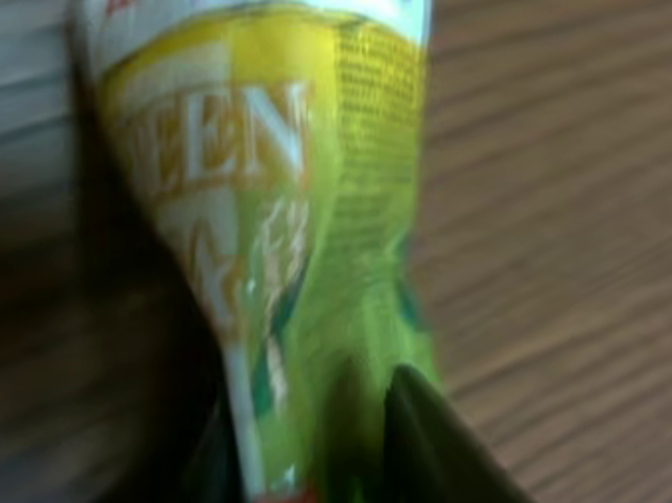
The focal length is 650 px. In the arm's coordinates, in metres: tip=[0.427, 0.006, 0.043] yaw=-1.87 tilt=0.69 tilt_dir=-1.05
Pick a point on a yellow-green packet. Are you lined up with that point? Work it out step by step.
Yellow-green packet: pixel (267, 150)
Where the gripper would land if lowered vertically: (309, 401)
Offset right in the image ≈ -0.013 m
Offset up in the image ≈ 0.036 m
Image right, in the arm's axes = (cos(yaw), sin(yaw)) = (cos(-1.87), sin(-1.87)) = (-0.295, -0.956)
Image up, in the arm's axes = (-sin(yaw), cos(yaw)) = (0.956, -0.295)
Move = offset right × image right + offset up × image up = -0.013 × (-0.295, -0.956) + 0.036 × (0.956, -0.295) = (0.038, 0.002) m
Goal = tip + move = (0.427, 0.006) + (0.038, 0.002) = (0.465, 0.008) m
Length of the move = √(0.038² + 0.002²) = 0.038 m
Lined up (within 0.02 m)? 0.038 ≥ 0.02, so no
